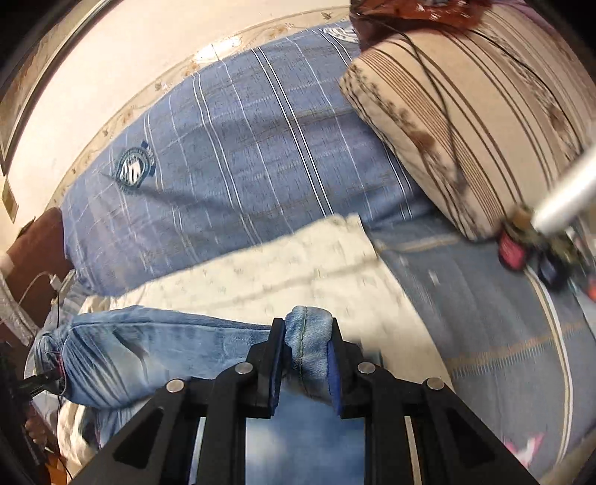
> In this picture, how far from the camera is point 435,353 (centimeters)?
around 20.1 cm
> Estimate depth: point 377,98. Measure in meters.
around 0.214 m
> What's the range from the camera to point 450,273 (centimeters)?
around 26.8 cm
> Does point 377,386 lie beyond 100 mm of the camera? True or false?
false
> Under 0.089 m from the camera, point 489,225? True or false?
false
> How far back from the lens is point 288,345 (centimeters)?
around 10.3 cm
